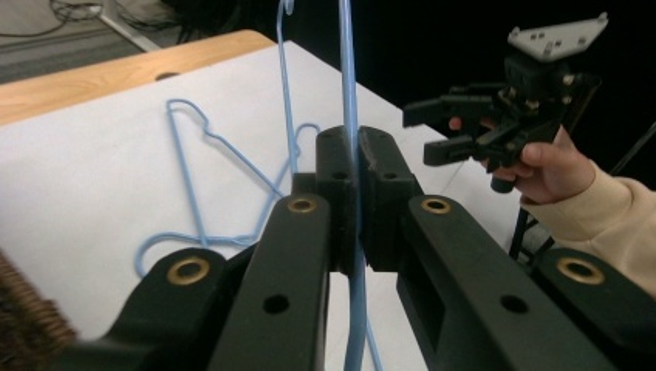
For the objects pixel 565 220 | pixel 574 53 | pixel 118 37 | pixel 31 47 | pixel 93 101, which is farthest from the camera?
pixel 118 37

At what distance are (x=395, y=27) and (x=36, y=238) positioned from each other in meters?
1.133

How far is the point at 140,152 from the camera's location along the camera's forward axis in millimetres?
361

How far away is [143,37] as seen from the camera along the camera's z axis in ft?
5.360

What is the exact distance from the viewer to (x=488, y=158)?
288 millimetres

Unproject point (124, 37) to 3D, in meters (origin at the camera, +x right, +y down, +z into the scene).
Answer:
(-0.991, -0.723, 1.631)

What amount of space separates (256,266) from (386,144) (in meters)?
0.062

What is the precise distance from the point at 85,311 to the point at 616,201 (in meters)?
0.468

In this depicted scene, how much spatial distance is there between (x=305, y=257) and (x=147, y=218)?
0.975ft

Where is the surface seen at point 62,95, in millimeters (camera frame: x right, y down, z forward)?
(-329, -112, 414)

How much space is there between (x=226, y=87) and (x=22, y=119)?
237mm

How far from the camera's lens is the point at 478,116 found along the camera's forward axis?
33.8cm

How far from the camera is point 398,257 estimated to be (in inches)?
3.51

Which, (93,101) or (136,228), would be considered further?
(93,101)

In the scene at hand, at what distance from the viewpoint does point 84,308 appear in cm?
24.7

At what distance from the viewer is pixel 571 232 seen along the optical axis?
0.342 meters

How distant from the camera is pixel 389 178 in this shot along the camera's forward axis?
0.089 m

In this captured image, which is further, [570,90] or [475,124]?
[475,124]

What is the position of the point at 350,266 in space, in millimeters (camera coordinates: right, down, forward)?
(7, 23, 94)

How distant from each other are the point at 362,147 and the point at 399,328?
0.834ft

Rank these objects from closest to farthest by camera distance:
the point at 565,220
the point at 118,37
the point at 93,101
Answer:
the point at 565,220
the point at 93,101
the point at 118,37

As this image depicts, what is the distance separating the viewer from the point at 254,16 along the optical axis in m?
1.459

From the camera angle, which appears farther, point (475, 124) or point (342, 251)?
point (475, 124)
